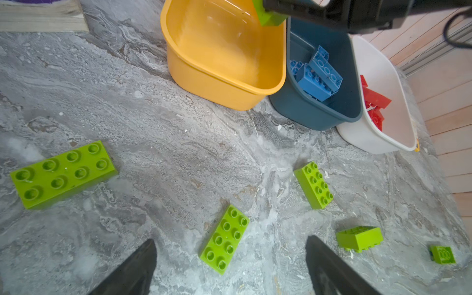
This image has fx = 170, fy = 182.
[request] Which side of the image would the teal container near [307, 112] move toward on its way to the yellow container near [222, 100], the left or the right?
A. right
B. left
[reply] B
[request] in the frame, does the loose brick near [224, 238] sit left or right of the teal container near [307, 112]?
A. left
B. right
[reply] A
[request] Which direction in the image, down or up, should the loose brick near [224, 238] be moved toward the yellow container near [222, 100]?
A. down
B. up
[reply] B
